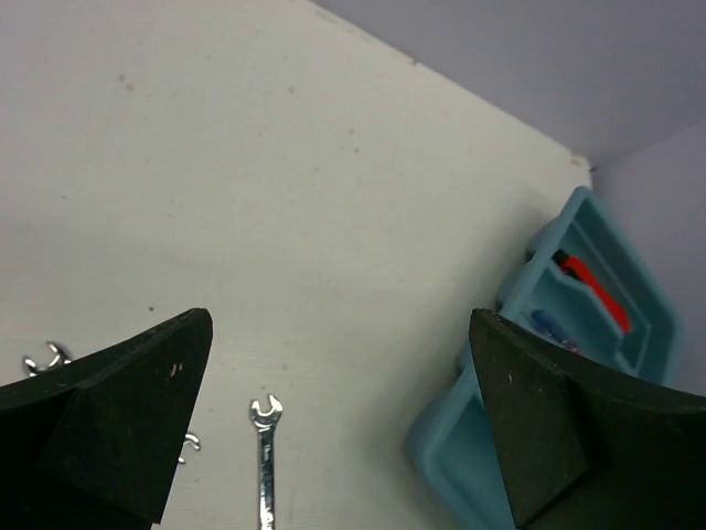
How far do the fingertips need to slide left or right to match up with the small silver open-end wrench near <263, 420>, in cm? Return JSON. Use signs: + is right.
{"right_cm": -7.9}
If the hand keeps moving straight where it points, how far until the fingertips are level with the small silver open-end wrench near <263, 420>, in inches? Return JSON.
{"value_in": 2.4}
